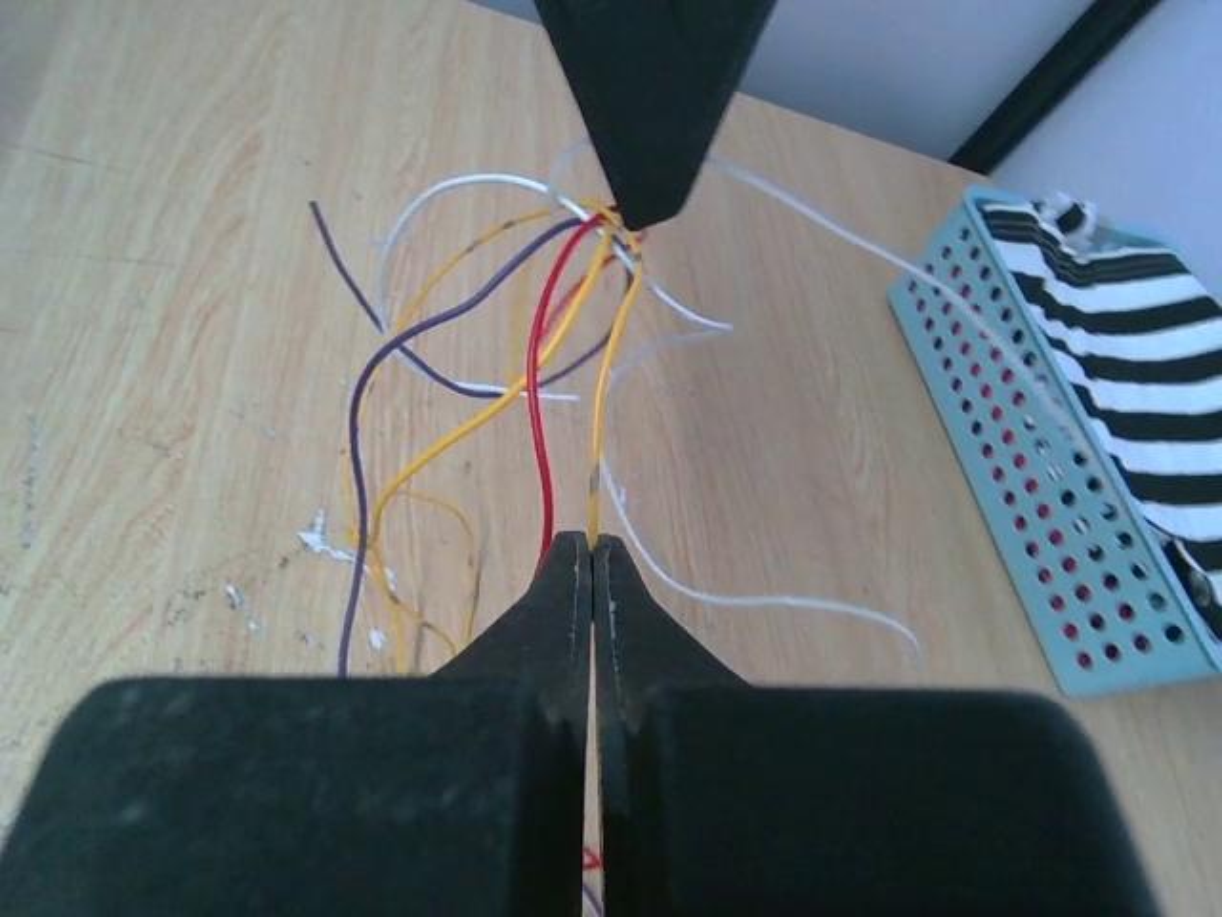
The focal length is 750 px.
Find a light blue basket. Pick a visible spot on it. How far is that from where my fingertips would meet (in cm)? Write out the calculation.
Where the fingertips would meet: pixel (586, 553), depth ≈ 14.9 cm
Light blue basket: pixel (1117, 625), depth ≈ 35.1 cm
Ahead = object depth - fingertip depth = 35.1 - 14.9 = 20.2 cm
Right of the fingertips ≈ 24.3 cm
Down from the fingertips ≈ 5.9 cm
Straight-line distance = √(ahead² + right² + down²) = √(20.2² + 24.3² + 5.9²) = 32.1 cm
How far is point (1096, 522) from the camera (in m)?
0.36
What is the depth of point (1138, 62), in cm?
57.5
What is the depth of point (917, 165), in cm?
61.3
